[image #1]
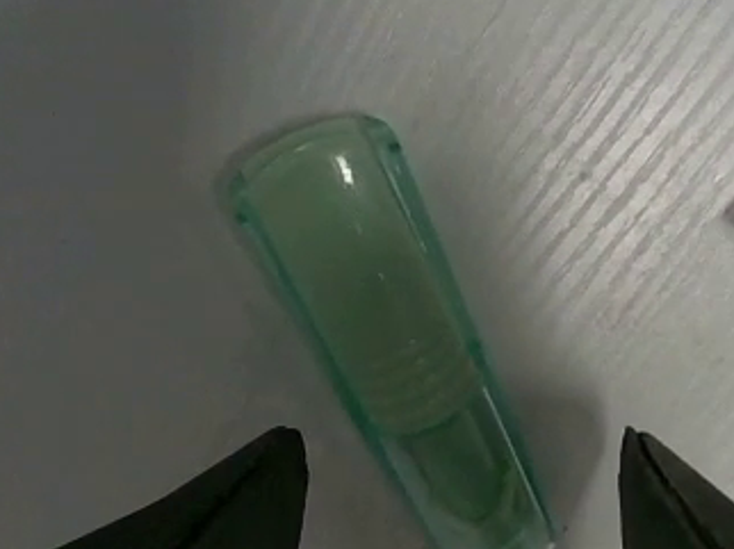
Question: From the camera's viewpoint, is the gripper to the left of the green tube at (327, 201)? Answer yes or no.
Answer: No.

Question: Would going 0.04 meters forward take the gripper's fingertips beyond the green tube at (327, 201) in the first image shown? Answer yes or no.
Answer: Yes.

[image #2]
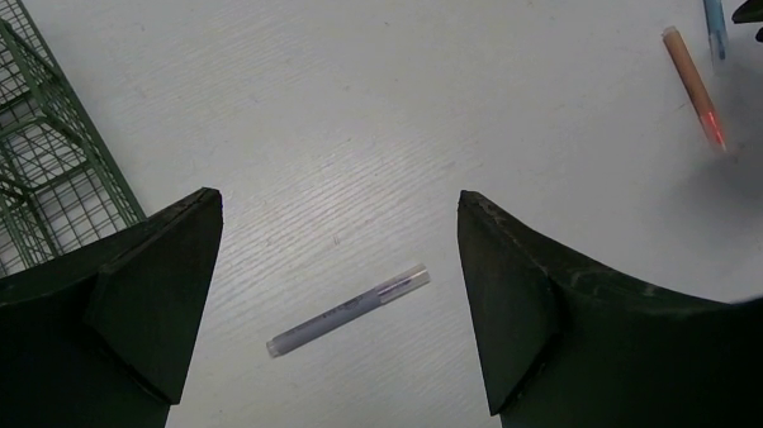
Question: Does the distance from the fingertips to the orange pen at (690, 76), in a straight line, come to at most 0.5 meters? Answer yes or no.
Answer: Yes.

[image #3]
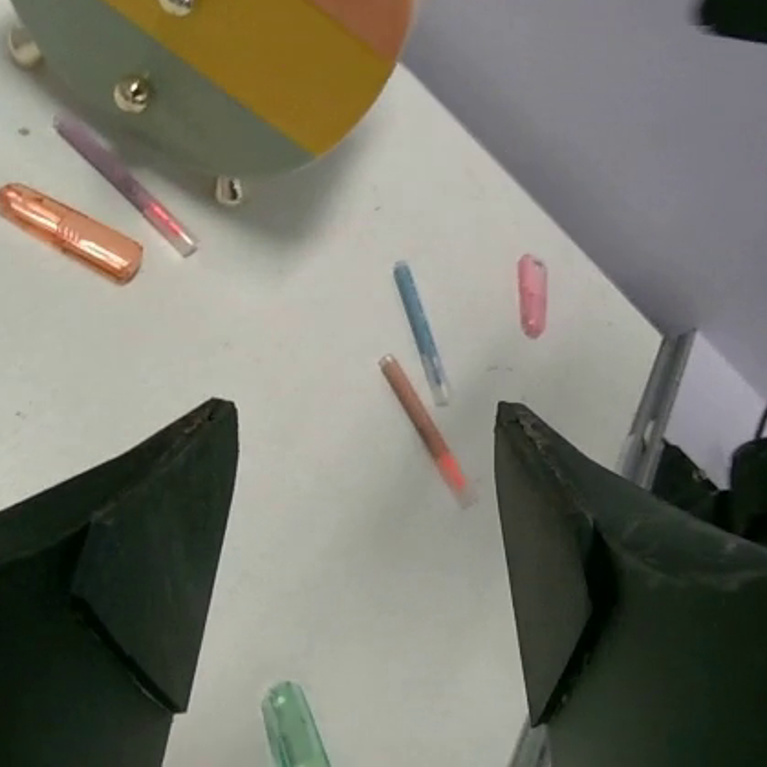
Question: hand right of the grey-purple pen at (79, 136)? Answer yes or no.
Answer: Yes.

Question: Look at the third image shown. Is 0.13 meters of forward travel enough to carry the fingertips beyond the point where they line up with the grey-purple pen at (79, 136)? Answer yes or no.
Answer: No.

